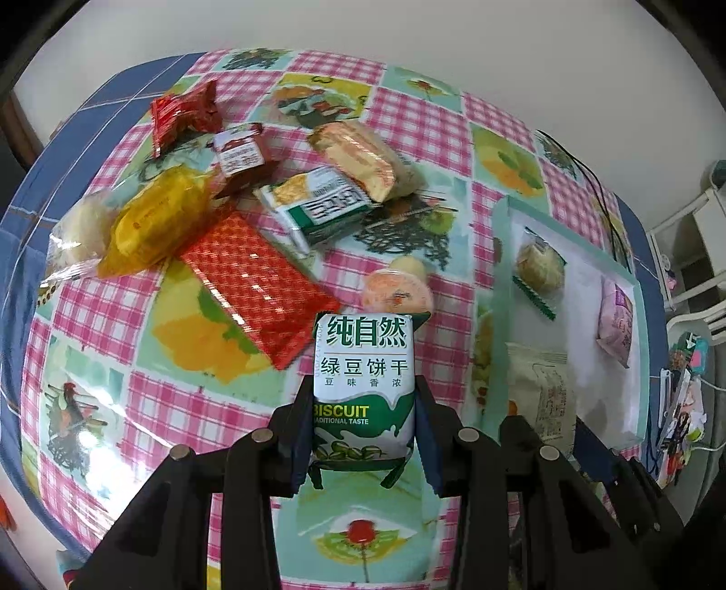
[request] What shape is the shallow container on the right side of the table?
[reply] It is rectangular.
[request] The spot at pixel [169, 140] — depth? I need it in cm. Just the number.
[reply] 18.7
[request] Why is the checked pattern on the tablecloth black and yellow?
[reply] The checks are actually pink and white, not black and yellow.
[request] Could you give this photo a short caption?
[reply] Gripper holding a snack over a checked tablecloth
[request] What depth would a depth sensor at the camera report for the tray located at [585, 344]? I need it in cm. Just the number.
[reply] 22.7
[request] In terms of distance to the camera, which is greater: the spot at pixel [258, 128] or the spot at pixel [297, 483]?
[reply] spot at pixel [258, 128]
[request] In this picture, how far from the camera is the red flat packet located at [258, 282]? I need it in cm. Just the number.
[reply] 17.2
